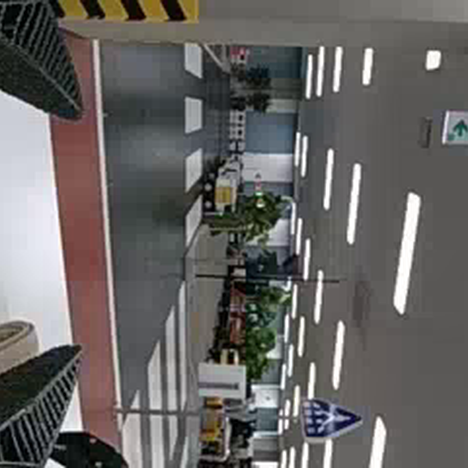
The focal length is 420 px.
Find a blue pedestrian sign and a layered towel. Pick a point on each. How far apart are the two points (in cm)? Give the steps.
Blue pedestrian sign: at (330, 422), depth ≈ 335.2 cm
Layered towel: at (2, 348), depth ≈ 41.9 cm
Difference across the image ≈ 164.2 cm
Depth difference = 335.2 − 41.9 = 293.3 cm
Straight-line distance = √(difference across the image² + depth difference²) = √(164.2² + 293.3²) = 336.1 cm
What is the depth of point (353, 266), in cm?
653.8
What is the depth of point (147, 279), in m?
4.510
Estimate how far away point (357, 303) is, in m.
6.269
